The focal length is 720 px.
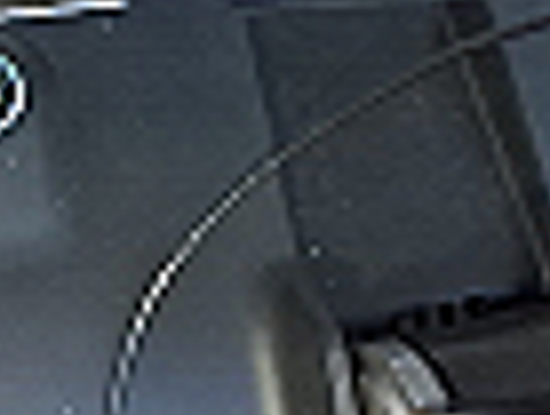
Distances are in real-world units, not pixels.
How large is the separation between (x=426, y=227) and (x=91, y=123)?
239 millimetres

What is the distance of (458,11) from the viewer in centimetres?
57.2

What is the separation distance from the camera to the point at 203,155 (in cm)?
44.9

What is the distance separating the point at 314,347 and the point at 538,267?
0.671 ft

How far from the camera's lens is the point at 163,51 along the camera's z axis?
462mm

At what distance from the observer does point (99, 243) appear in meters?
0.417

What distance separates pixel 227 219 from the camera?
442mm

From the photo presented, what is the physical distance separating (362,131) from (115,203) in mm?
193

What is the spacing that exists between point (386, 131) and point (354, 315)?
0.143m

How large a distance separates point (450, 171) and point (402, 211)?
5.4 centimetres

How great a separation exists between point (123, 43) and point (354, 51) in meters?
0.185

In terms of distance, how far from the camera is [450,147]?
21.12 inches

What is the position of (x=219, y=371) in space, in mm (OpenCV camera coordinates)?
(-32, 94, 415)

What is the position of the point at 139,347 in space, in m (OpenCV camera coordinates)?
(-0.077, 0.079, 0.408)

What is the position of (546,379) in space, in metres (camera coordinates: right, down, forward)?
(0.138, 0.087, 0.366)

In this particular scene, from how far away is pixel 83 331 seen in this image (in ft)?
1.320

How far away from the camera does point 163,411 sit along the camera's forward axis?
0.401 meters

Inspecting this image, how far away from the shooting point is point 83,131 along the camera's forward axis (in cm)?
43.2
